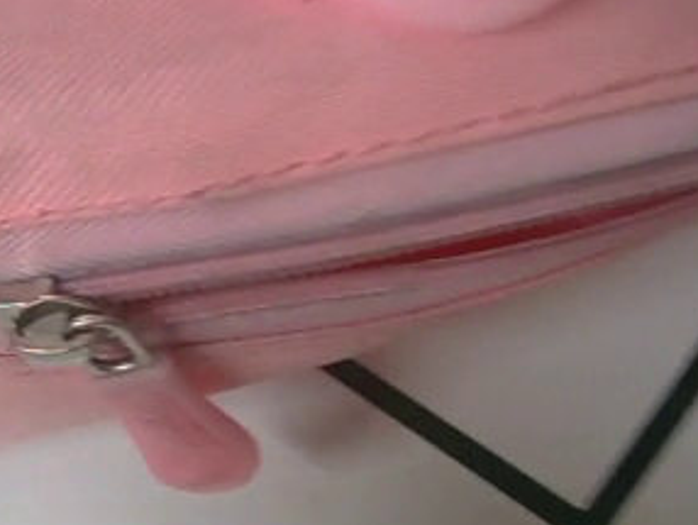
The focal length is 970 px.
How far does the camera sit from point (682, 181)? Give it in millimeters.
107 millimeters
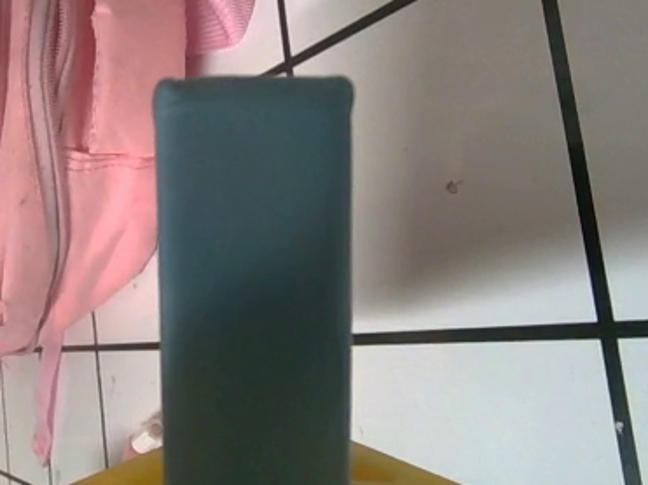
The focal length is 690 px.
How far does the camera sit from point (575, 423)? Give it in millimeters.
176 millimeters
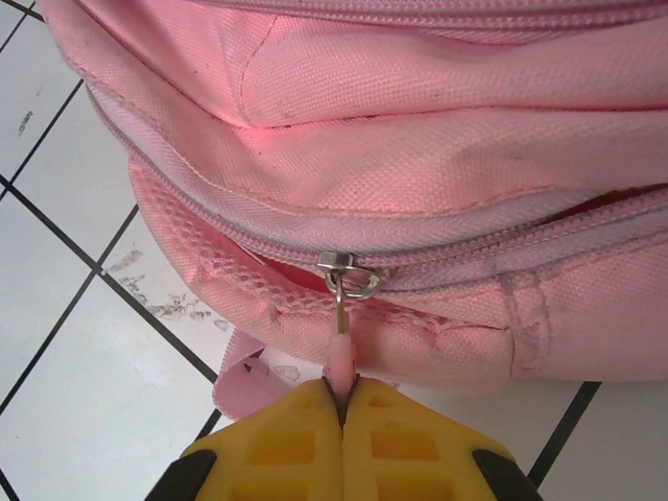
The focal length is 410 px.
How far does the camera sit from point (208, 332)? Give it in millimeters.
171 millimeters
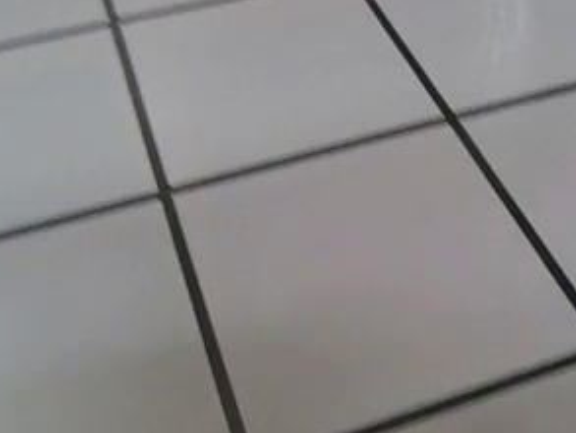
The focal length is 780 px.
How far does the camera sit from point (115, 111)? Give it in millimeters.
283 millimeters
